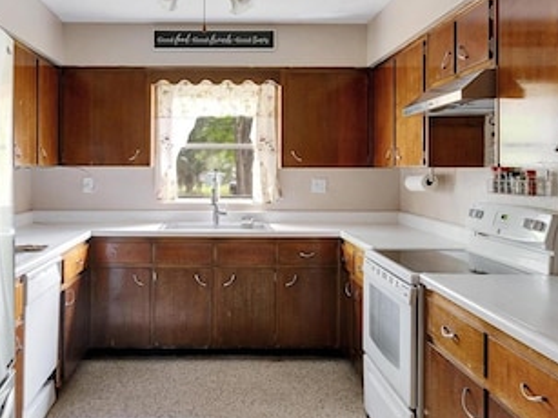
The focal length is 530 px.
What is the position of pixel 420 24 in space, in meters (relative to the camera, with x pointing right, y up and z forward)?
(0.74, 0.99, 2.86)

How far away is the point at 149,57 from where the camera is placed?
372cm

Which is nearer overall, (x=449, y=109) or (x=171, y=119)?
(x=449, y=109)

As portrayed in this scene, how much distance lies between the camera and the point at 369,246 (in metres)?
2.92

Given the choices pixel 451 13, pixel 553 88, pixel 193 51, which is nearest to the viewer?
pixel 553 88

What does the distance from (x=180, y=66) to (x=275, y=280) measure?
1.68m

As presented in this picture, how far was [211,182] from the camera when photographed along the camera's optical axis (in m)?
4.02

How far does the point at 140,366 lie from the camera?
3360mm

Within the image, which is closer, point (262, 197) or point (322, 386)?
point (322, 386)

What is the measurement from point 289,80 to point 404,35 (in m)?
0.99

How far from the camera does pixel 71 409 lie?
9.05 feet

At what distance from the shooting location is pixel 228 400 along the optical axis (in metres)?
2.94

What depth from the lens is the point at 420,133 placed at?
3.05 m

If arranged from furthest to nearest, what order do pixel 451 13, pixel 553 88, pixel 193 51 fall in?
pixel 193 51 > pixel 451 13 > pixel 553 88

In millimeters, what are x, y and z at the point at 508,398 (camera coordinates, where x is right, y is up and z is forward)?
(627, -523, 1611)

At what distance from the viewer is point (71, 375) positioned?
3.13 meters

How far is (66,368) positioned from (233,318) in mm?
1074

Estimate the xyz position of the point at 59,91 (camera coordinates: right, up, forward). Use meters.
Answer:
(-1.60, 0.85, 3.64)

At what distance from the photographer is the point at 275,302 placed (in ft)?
11.6

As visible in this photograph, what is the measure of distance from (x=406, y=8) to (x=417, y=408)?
2.12 m

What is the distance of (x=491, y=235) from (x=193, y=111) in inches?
88.9

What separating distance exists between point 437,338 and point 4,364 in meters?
1.49

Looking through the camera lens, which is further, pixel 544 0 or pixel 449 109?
pixel 449 109
